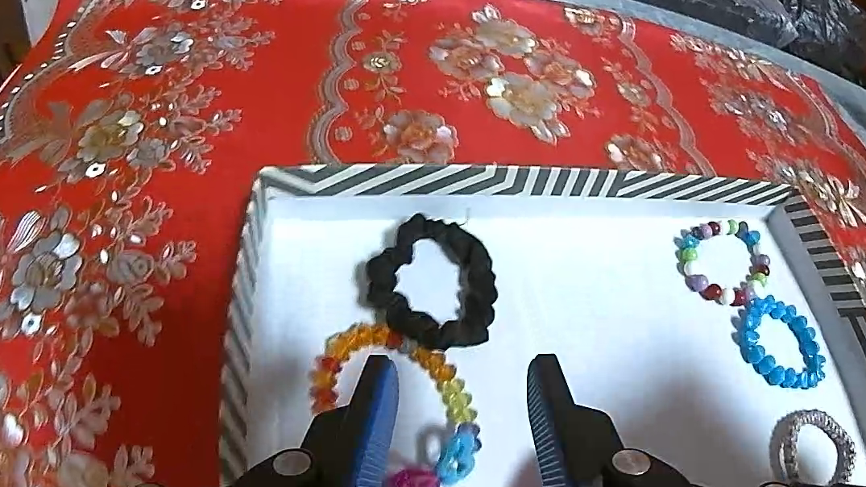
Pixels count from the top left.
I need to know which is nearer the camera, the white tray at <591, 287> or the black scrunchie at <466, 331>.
the black scrunchie
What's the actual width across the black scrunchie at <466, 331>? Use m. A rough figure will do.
0.06 m
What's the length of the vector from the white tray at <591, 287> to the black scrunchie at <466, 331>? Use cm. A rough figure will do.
7 cm
